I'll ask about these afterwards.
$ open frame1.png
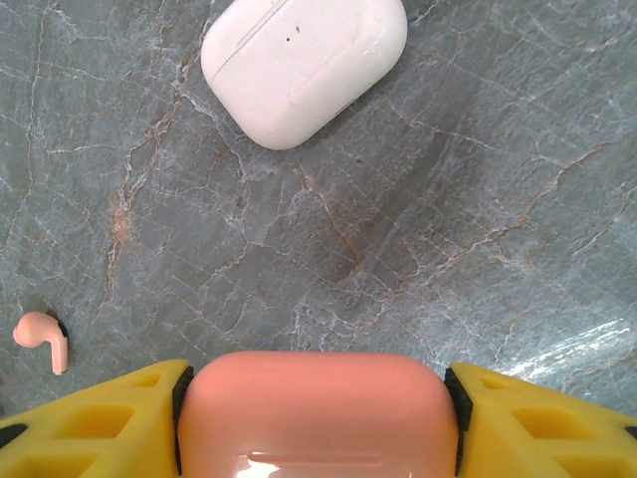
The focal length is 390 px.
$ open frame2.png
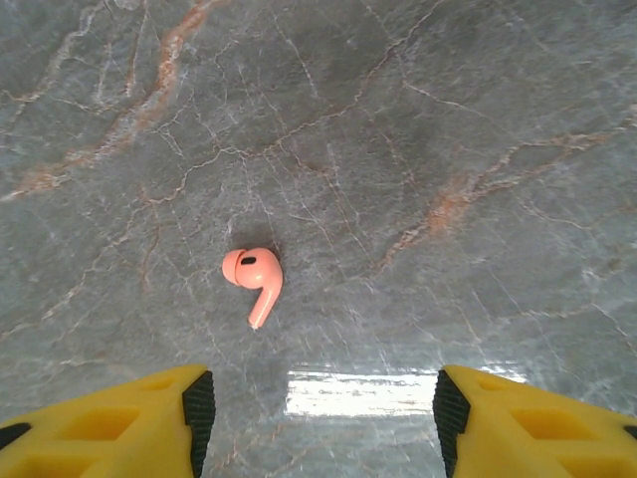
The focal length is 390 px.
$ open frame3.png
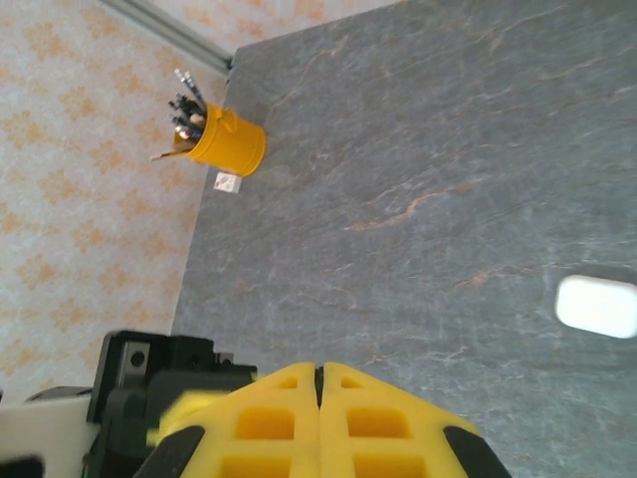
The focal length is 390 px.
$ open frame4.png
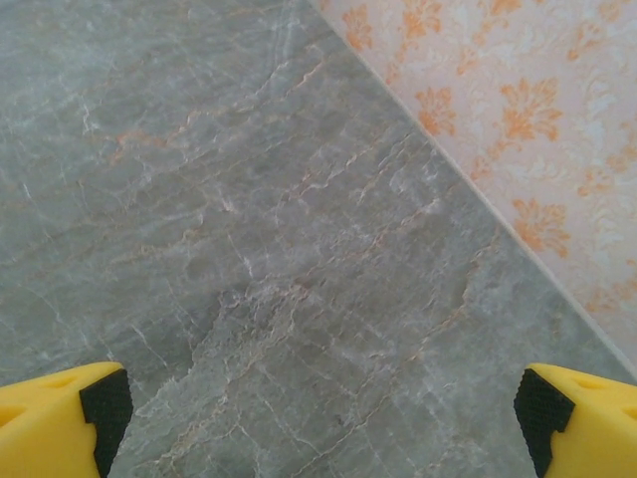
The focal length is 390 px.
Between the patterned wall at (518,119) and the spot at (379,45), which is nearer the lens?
the patterned wall at (518,119)
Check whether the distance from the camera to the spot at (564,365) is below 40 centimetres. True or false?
true
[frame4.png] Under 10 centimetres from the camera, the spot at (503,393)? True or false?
false
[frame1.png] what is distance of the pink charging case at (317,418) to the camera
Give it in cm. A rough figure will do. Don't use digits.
seven centimetres
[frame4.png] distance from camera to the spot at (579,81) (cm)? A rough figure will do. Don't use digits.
twenty-six centimetres
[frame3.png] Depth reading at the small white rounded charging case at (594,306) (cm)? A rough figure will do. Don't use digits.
thirty-two centimetres
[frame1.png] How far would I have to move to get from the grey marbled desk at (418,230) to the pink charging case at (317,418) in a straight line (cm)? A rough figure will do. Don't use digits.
seven centimetres
